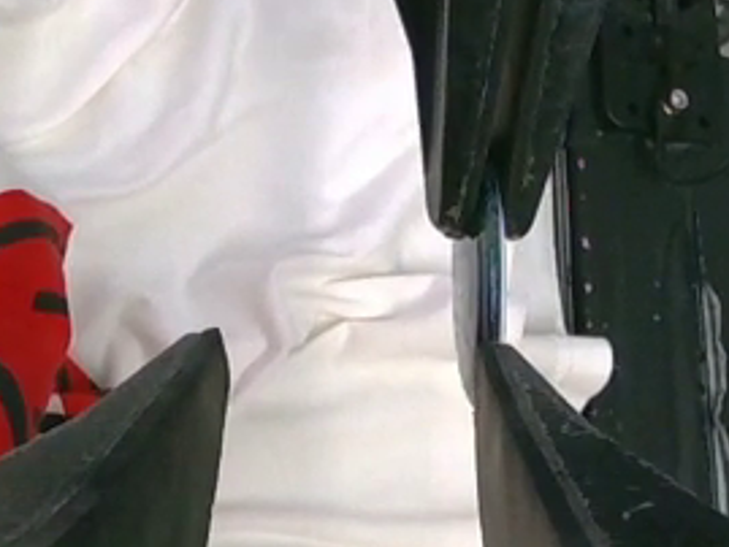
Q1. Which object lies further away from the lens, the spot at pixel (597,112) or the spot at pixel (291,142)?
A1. spot at pixel (597,112)

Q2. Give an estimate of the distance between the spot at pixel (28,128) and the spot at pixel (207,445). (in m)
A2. 0.275

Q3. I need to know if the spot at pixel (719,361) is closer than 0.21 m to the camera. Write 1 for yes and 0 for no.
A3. 0

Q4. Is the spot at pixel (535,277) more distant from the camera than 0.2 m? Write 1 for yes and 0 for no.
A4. 1

